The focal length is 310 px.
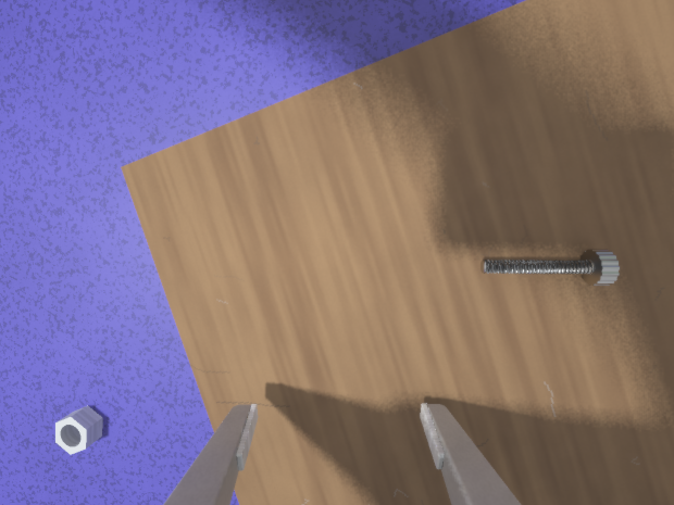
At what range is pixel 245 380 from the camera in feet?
0.436

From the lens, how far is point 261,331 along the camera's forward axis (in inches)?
5.09

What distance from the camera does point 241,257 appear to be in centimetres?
12.7

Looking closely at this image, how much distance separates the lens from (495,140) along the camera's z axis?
4.25 inches

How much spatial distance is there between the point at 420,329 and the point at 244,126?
0.344 ft

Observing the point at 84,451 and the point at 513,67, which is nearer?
the point at 513,67

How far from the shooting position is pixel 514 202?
0.359 feet

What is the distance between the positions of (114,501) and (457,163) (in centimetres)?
21.9

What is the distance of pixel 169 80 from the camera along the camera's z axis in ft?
0.408

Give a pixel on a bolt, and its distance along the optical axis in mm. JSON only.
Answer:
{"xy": [589, 267], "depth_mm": 102}

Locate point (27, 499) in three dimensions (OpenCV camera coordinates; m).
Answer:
(-0.157, 0.125, 0.161)

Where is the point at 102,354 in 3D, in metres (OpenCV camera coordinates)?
(-0.109, 0.047, 0.145)

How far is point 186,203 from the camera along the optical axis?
12.7 centimetres

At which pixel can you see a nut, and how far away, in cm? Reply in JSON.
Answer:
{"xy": [86, 426], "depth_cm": 14.1}

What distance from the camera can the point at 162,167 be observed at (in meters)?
0.127

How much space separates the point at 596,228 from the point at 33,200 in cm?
23.2

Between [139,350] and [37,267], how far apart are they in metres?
0.063

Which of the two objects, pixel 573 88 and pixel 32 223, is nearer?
pixel 573 88
